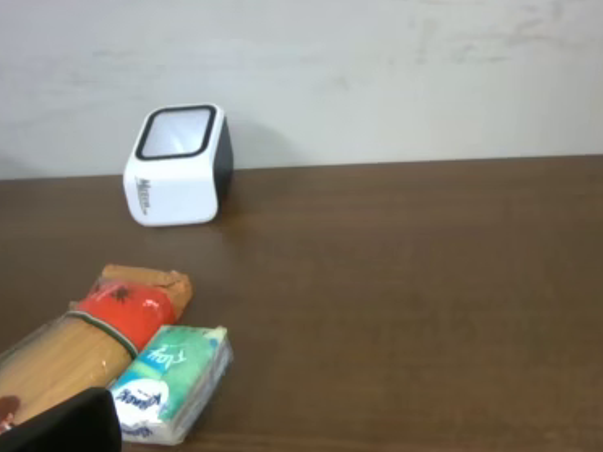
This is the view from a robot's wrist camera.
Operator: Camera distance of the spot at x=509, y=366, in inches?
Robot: Along the camera's viewing axis, the spot at x=509, y=366 is 12.6in out.
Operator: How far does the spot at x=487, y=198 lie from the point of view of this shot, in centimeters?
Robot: In this image, the depth of the spot at x=487, y=198 is roughly 51.9cm.
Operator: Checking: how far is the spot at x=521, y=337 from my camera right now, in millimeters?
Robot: The estimated depth of the spot at x=521, y=337 from the camera is 339mm.
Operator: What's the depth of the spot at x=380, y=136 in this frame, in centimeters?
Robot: Looking through the camera, the spot at x=380, y=136 is about 61.5cm away.
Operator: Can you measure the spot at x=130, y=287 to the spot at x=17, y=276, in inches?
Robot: The real-world distance between the spot at x=130, y=287 and the spot at x=17, y=276 is approximately 7.0in.
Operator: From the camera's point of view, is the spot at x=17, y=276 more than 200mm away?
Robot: yep
